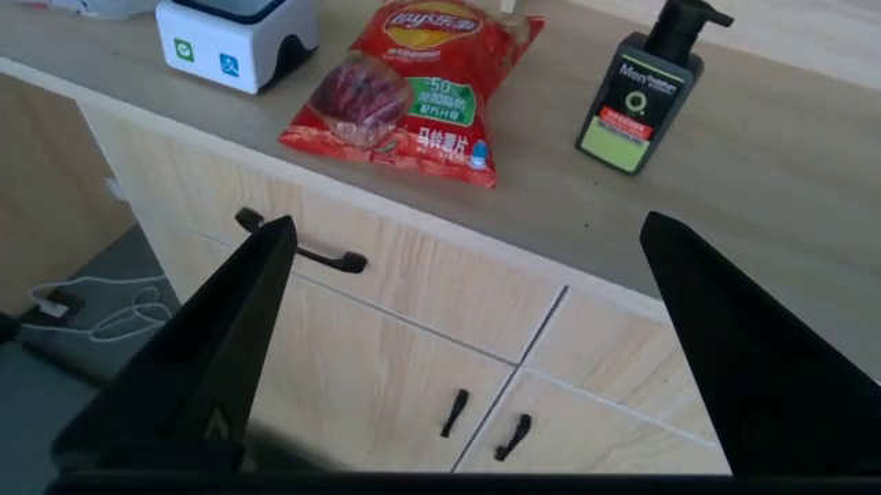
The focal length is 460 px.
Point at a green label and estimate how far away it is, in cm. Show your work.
Pixel: (445, 102)
Opposite edges: (414, 94), (475, 106)
Size in pixels = sqrt((475 - 414)^2 + (106 - 94)^2) = 62 px
Real size ≈ 4.6 cm
Depth = focal length * real size / size in pixels = 460 * 4.6 / 62 = 34.1 cm
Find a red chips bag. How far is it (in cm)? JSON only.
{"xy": [393, 112], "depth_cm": 33.5}
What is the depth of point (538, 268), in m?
0.330
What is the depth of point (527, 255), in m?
0.329
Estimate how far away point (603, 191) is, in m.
0.383
